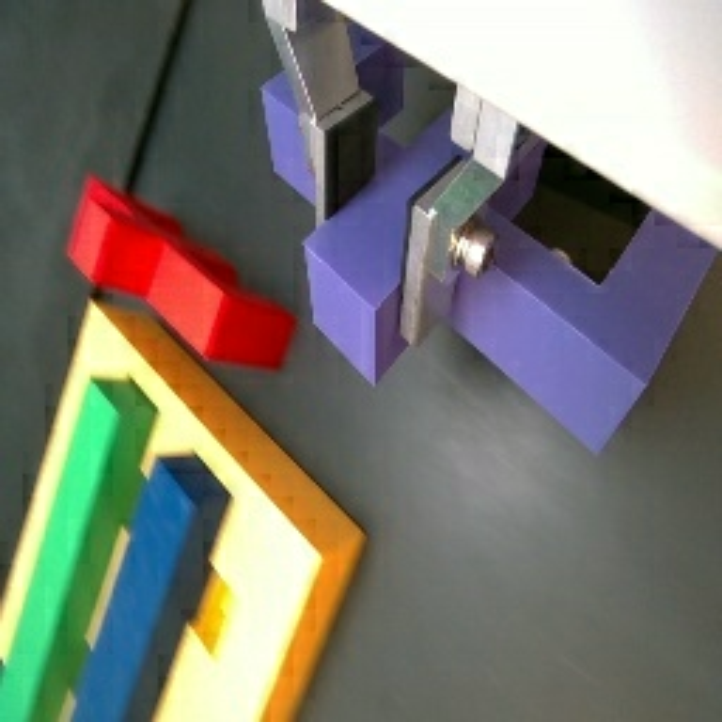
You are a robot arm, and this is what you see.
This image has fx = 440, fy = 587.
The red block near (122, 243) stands 0.101 metres high.
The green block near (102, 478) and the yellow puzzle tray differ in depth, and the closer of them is the yellow puzzle tray.
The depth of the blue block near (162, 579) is 0.234 metres.
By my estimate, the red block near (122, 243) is 0.253 metres from the camera.
